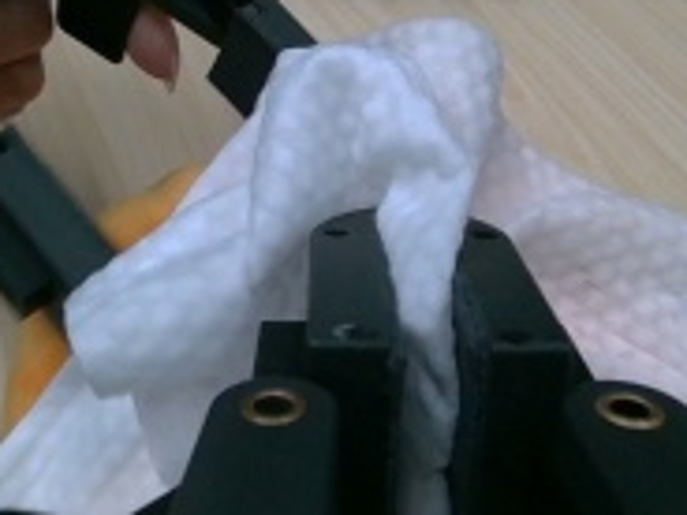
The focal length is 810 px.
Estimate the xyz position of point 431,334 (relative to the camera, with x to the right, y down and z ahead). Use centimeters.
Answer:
(0.9, 0.8, 8.6)

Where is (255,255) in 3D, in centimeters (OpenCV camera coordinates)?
(-1.0, 0.0, 8.9)

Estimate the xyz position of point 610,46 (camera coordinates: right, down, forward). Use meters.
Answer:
(0.110, -0.087, 0.334)

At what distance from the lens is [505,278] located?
85mm

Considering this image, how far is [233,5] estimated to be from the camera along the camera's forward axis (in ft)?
0.48

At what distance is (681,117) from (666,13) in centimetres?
7.1

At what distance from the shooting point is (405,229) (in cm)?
9.3

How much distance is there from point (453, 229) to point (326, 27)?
0.827ft

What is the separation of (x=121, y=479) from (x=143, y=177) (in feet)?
0.60

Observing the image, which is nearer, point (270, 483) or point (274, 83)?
point (270, 483)

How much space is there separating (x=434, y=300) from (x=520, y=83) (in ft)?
0.80

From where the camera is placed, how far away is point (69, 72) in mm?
296

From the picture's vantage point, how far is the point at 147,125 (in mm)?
283

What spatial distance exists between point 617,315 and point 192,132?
0.20 m

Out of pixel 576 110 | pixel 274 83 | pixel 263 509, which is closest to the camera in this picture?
pixel 263 509

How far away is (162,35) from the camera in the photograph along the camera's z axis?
6.67 inches

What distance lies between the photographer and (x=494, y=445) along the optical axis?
0.07m

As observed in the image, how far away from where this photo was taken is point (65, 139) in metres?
0.27

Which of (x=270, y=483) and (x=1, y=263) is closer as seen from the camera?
(x=270, y=483)

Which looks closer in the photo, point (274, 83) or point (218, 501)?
point (218, 501)

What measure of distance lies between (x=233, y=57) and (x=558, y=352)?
0.323 feet

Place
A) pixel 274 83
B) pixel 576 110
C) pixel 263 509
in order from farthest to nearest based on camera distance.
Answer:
pixel 576 110 > pixel 274 83 > pixel 263 509

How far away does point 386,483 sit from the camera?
0.248 ft
